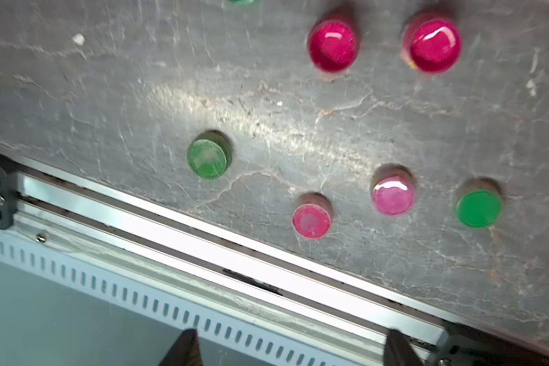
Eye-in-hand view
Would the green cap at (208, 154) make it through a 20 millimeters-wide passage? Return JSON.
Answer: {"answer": false}
